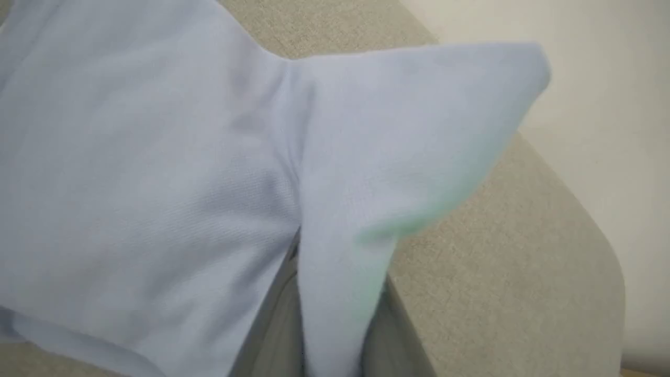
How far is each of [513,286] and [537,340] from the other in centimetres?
5.0

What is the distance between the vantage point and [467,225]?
8.23 inches

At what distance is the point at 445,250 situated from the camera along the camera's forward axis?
19.3 centimetres

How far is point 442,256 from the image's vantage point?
190 mm

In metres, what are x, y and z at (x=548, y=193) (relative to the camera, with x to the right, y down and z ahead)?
(0.242, 0.007, 0.281)

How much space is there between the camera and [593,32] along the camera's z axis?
0.980ft

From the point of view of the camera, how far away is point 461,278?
0.192 meters

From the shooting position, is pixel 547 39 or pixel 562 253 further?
pixel 547 39

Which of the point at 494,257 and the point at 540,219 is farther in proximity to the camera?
the point at 540,219

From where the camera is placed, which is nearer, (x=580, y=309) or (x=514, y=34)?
(x=580, y=309)

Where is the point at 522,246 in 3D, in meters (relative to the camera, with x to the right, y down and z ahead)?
(0.174, 0.054, 0.231)

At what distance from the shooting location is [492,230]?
0.220 m

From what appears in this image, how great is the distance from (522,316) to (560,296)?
0.222 feet

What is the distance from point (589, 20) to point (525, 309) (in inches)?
14.01

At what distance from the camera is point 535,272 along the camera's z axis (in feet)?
0.754

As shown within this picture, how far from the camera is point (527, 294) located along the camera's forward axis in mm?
217

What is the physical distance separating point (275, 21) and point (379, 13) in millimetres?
116
